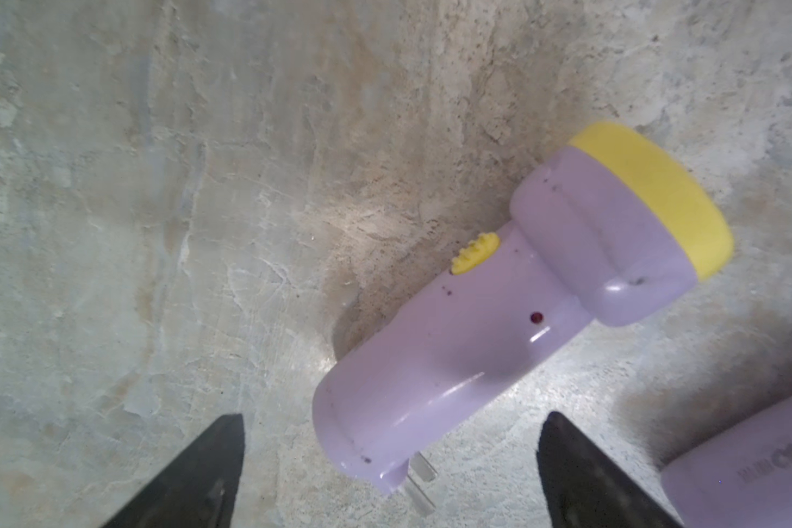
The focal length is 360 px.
### How much approach distance remains between the fingertips and the plug located at column 422, row 467 in centimetres? Reply in plain English.
Depth-wise, along the approach, the plug located at column 422, row 467 lies in front of the fingers by 2.8 cm.

### Which direction, left or right, aligns the end effector with the plug located at column 422, row 467? Reply in plain English.
With respect to the fingers, the plug located at column 422, row 467 is located on the right.

### How far left or right, up or down, and forward or back must the fingertips move to reach the flashlight located at column 506, row 317 in centimetres? Reply in plain English.
I can touch the flashlight located at column 506, row 317 with my fingertips by moving 3.0 cm to the right, 2.3 cm up and 1.2 cm forward.

